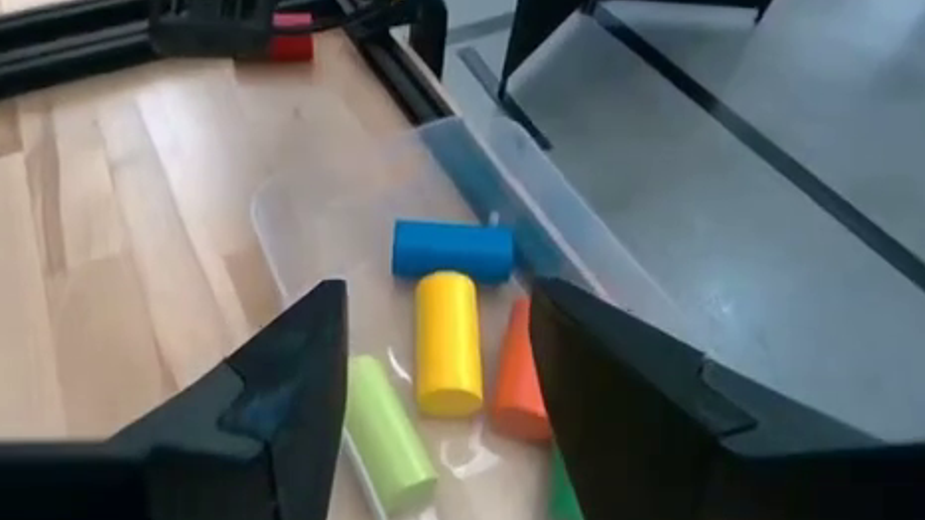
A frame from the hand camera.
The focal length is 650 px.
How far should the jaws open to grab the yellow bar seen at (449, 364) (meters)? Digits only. 0.028
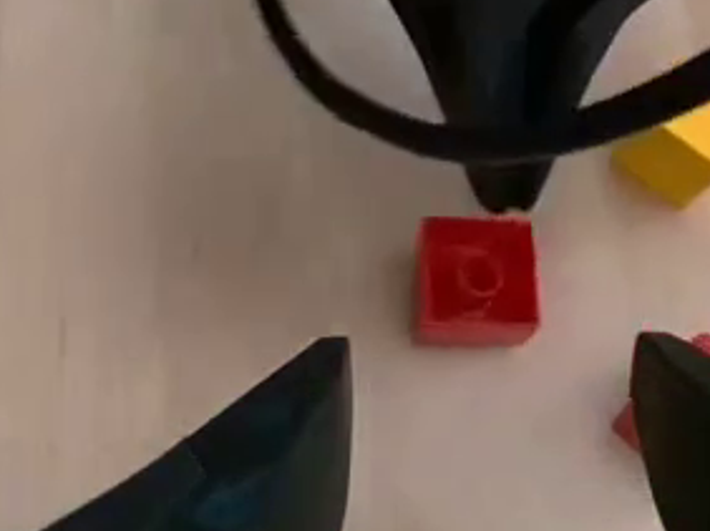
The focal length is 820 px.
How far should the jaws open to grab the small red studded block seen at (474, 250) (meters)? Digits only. 0.033
